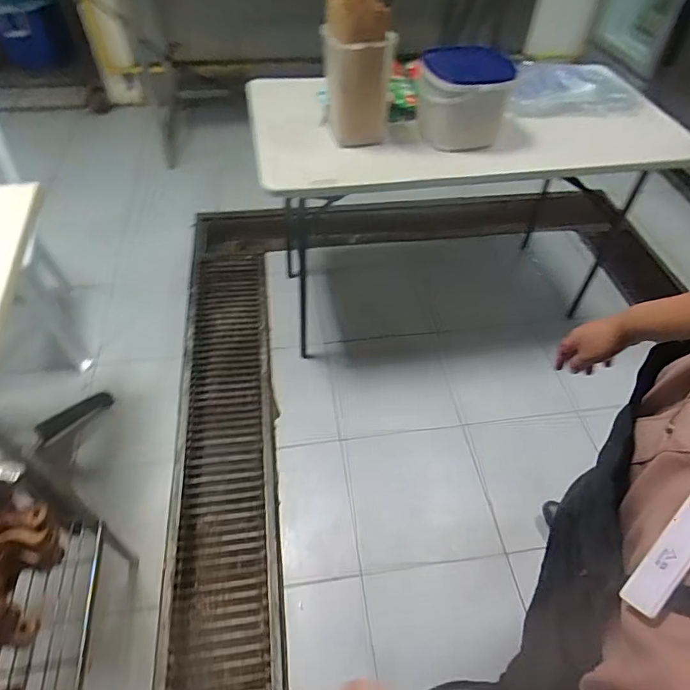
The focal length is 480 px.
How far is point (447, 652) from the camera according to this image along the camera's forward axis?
1.201 m

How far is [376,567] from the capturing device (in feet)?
4.343

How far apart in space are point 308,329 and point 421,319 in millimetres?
537

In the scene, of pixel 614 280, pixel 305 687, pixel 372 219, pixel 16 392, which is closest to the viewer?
pixel 305 687

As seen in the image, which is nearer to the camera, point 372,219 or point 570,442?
point 570,442

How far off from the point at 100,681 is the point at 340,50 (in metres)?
1.608

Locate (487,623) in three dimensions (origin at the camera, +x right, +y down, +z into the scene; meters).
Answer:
(0.372, 0.729, 1.247)

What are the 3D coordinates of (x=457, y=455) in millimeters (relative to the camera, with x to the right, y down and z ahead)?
(377, 371, 1593)

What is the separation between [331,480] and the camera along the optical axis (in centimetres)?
150.8

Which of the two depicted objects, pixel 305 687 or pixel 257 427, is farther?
pixel 257 427

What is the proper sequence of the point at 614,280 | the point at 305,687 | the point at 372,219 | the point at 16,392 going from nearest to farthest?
1. the point at 305,687
2. the point at 16,392
3. the point at 614,280
4. the point at 372,219

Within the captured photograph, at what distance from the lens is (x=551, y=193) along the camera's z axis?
2.600 metres

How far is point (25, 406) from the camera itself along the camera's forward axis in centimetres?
153.6

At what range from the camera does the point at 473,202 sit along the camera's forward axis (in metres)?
2.557

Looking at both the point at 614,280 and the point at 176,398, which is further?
the point at 614,280

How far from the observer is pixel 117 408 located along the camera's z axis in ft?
5.257

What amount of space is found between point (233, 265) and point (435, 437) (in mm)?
1144

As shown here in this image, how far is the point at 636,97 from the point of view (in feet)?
5.214

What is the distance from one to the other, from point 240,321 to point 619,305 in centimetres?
153.4

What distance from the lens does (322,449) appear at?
1567mm

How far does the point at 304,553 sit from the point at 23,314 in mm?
1212

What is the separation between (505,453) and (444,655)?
0.686 m

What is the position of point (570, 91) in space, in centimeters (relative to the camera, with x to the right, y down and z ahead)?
(74.1, -83.3, 156.2)
